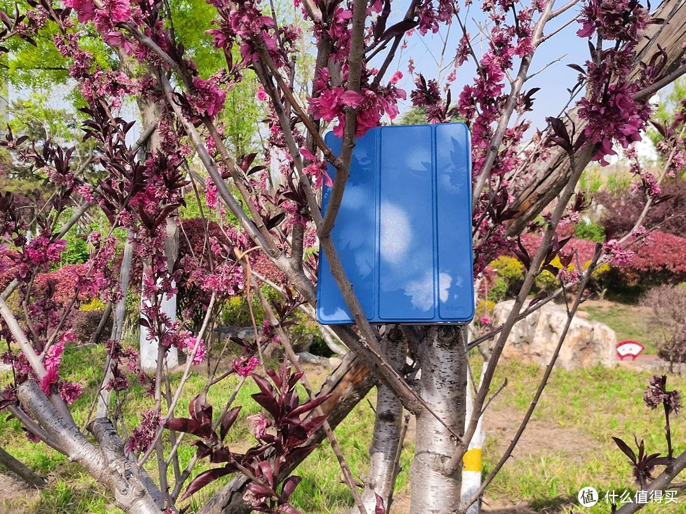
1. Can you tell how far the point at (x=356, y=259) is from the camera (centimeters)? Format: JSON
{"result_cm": 88.0}
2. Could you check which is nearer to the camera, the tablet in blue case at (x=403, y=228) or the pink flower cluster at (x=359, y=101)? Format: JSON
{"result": "pink flower cluster"}
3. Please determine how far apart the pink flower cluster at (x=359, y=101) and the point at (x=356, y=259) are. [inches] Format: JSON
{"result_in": 8.9}
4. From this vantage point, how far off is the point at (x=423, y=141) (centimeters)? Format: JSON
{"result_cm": 90.3}
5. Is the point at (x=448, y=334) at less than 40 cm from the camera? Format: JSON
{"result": false}
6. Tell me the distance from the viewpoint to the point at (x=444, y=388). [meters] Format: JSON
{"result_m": 0.887}
